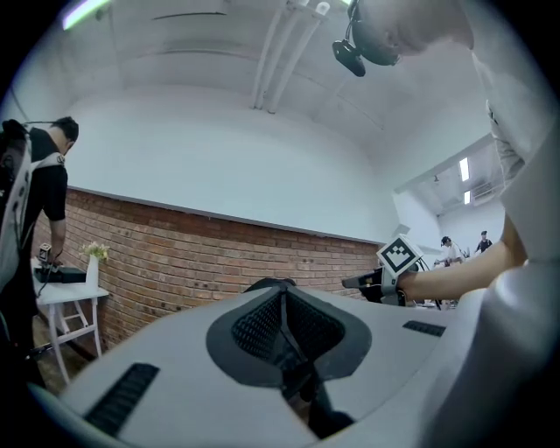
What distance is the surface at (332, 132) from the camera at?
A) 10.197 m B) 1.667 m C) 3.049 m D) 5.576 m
B)
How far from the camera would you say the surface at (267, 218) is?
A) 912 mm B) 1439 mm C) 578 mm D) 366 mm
A)
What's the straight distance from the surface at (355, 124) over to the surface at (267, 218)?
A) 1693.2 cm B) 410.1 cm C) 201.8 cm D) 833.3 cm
C)
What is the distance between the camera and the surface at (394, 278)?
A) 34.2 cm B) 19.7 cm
B)
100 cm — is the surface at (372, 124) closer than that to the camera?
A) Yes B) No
B)
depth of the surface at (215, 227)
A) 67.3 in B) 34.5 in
B)
